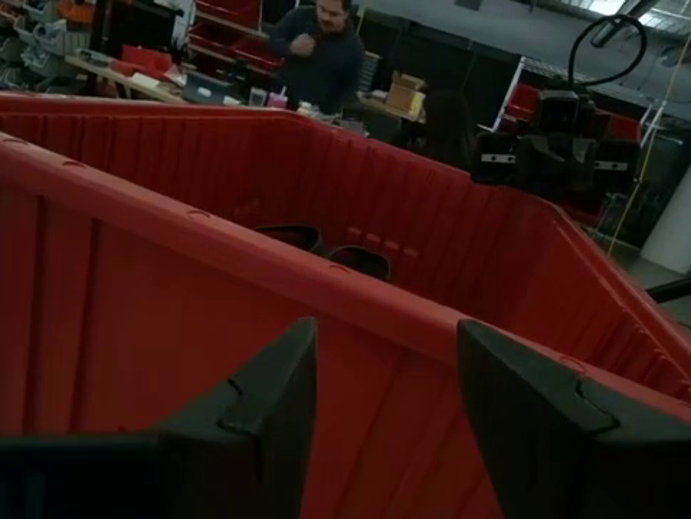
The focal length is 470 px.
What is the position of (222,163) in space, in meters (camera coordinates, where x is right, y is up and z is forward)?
(-0.141, 0.110, 0.536)

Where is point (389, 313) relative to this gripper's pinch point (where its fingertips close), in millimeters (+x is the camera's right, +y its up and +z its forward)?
(7, -1, 77)

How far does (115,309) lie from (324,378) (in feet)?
0.369

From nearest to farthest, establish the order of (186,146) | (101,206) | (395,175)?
(101,206), (186,146), (395,175)

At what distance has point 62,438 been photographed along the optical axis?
0.115ft

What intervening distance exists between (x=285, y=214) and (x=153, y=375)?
0.496 m

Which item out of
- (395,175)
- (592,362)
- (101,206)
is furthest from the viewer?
(395,175)

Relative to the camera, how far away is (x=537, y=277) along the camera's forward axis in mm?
525

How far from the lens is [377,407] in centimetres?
20.6

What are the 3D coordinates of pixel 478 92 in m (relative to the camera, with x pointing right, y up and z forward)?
(1.293, 1.615, 4.526)

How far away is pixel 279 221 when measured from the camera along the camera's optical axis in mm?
710

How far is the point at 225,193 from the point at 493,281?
37.2 cm

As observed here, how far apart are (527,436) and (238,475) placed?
4.7 cm

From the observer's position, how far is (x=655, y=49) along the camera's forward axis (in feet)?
14.305

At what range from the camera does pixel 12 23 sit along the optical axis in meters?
2.491

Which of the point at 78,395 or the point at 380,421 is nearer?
the point at 380,421

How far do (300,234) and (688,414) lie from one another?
0.500 metres

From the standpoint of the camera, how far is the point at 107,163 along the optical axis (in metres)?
0.367

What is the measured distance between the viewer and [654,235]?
4.620m

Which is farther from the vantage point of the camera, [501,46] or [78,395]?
[501,46]

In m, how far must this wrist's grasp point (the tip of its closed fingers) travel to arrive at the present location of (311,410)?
0.025

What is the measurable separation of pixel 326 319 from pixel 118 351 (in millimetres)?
117

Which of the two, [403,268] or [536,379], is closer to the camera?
[536,379]

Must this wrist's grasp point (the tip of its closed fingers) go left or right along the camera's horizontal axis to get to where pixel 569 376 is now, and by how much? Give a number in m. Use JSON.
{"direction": "right", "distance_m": 0.026}

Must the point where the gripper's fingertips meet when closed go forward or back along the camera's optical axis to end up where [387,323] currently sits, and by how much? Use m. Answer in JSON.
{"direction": "forward", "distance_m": 0.078}

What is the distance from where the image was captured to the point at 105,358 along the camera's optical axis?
0.243m

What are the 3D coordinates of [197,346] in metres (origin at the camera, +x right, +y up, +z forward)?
(-0.071, -0.042, 0.224)
